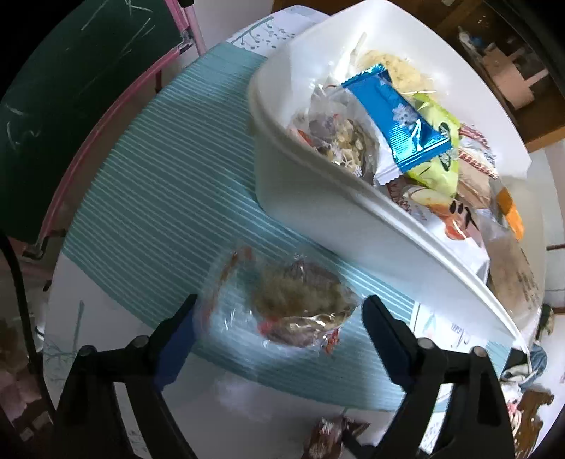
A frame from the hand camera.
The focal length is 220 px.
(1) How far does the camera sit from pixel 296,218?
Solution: 9.4 cm
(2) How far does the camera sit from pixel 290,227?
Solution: 12.7 cm
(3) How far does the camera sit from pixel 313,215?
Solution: 7.7 cm
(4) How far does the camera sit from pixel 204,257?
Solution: 11.7 cm
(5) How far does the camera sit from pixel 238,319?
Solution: 11.7 cm
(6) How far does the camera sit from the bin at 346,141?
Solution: 10.5 cm
